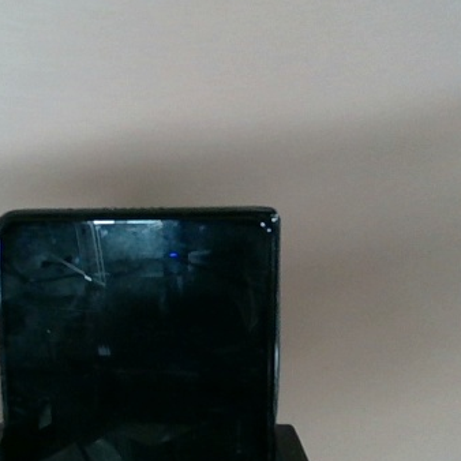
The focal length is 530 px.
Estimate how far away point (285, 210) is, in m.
0.283
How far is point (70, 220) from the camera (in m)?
0.123
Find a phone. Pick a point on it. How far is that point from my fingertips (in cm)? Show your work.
Where the fingertips would meet: pixel (140, 444), depth ≈ 16.4 cm
Phone: pixel (137, 314), depth ≈ 12.4 cm
Ahead = object depth - fingertip depth = 12.4 - 16.4 = -4.0 cm
Right of the fingertips ≈ 0.2 cm
Down from the fingertips ≈ -4.6 cm
Distance = √(ahead² + right² + down²) = √((-4.0)² + 0.2² + (-4.6)²) = 6.1 cm
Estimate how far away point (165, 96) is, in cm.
25.5
